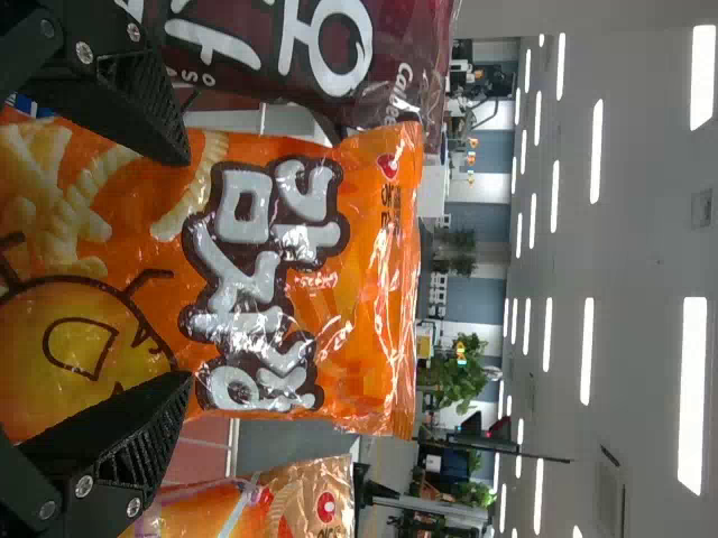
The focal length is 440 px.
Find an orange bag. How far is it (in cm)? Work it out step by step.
Position in the image: (255, 268)
Edges: (211, 132), (211, 411)
Apparent size = 411 - 132 = 279 px
Actual size ≈ 12.3 cm
Distance from the camera = focal length · actual size / apparent size = 440 · 12.3 / 279 = 19.4 cm
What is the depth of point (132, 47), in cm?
11.8
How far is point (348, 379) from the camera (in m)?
0.215
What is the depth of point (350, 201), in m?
0.203
